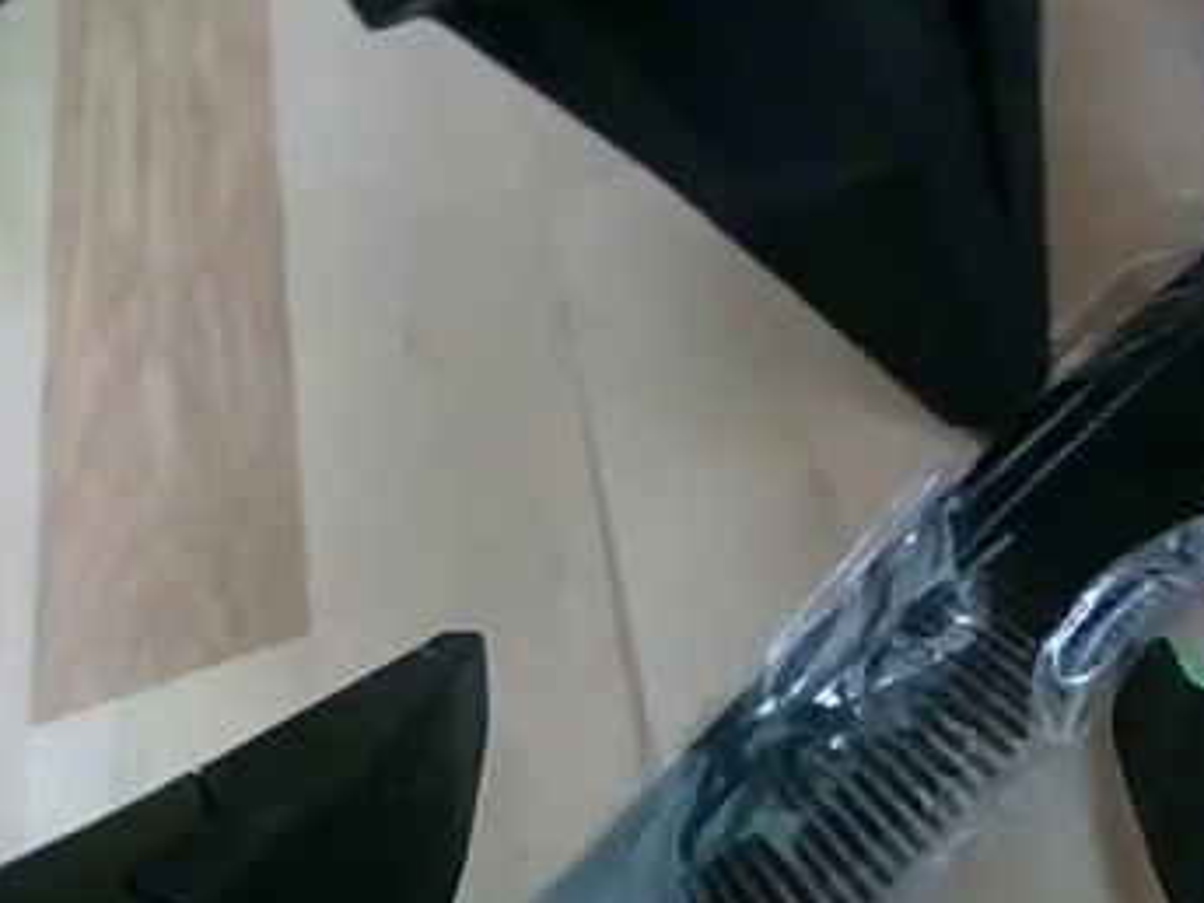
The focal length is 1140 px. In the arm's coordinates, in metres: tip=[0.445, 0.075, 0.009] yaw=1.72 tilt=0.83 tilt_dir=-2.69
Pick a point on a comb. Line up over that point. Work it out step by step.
Comb: at (950, 652)
Where the gripper would land: (833, 709)
Gap right in the image ≈ 0.012 m
Gap up in the image ≈ 0.006 m
Image right, in the arm's axes = (cos(yaw), sin(yaw)) = (cos(1.72), sin(1.72)) = (-0.149, 0.989)
Image up, in the arm's axes = (-sin(yaw), cos(yaw)) = (-0.989, -0.149)
Move = gap right × image right + gap up × image up = 0.012 × (-0.149, 0.989) + 0.006 × (-0.989, -0.149) = (-0.008, 0.011) m
Target = tip + move = (0.445, 0.075) + (-0.008, 0.011) = (0.437, 0.086) m
Length of the move = √((-0.008)² + 0.011²) = 0.014 m
Already lined up (within 0.02 m)? 0.014 < 0.02, so yes
